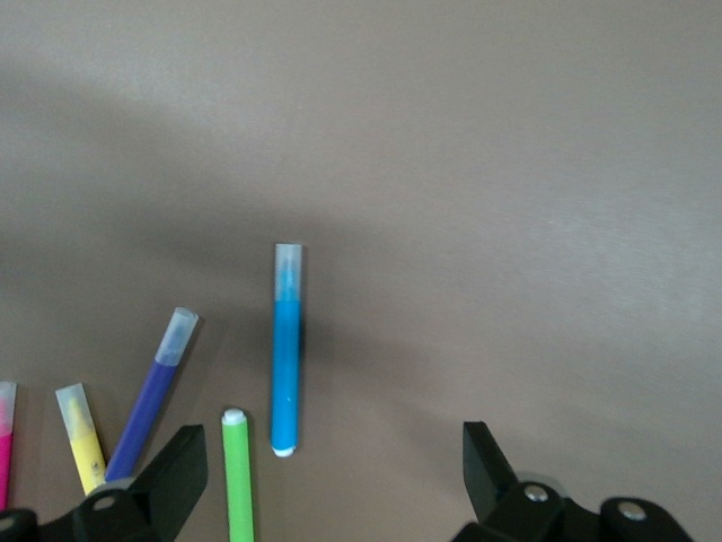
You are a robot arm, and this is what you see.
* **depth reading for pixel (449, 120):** 252 millimeters.
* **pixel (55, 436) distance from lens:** 300 millimeters.
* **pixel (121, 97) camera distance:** 278 millimeters.
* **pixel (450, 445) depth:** 266 millimeters.
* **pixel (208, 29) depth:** 268 millimeters.
